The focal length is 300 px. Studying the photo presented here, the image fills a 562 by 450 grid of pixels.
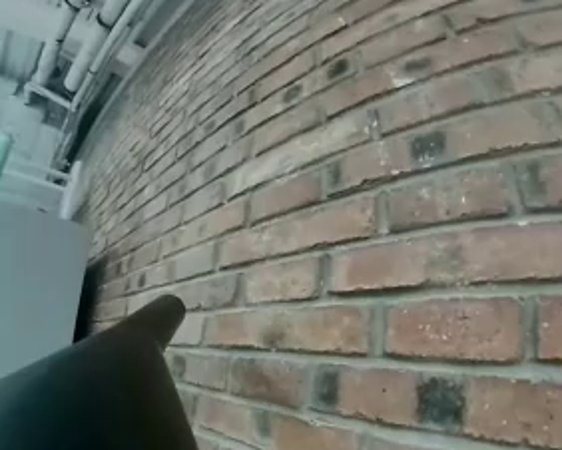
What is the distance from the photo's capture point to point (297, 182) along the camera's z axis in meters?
0.403

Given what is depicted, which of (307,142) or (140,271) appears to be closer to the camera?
(307,142)

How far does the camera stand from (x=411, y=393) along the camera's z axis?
0.219 meters

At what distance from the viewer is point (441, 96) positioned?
324 mm

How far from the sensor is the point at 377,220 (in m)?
0.313

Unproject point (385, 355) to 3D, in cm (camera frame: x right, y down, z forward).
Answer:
(9.5, 10.7, 24.7)

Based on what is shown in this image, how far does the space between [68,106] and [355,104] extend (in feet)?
5.527

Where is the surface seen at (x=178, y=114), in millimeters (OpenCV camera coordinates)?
(-244, -290, 762)

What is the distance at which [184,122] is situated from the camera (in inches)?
28.36

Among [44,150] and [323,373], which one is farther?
[44,150]

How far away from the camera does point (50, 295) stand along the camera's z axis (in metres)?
0.590

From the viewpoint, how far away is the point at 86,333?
0.715 metres

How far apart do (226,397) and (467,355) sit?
0.270 m

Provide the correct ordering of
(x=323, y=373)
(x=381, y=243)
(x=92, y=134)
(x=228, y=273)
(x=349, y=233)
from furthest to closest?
(x=92, y=134) → (x=228, y=273) → (x=349, y=233) → (x=381, y=243) → (x=323, y=373)

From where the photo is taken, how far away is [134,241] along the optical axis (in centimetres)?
67.6

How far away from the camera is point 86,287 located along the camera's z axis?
0.838 meters

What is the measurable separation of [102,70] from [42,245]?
46.48 inches

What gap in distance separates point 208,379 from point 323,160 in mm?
318

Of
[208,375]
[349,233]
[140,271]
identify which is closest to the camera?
[349,233]

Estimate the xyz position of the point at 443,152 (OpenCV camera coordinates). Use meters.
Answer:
(0.155, -0.075, 0.299)

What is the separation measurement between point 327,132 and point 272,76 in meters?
0.206

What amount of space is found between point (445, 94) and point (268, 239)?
0.845 feet

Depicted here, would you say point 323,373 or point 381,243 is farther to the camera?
point 381,243
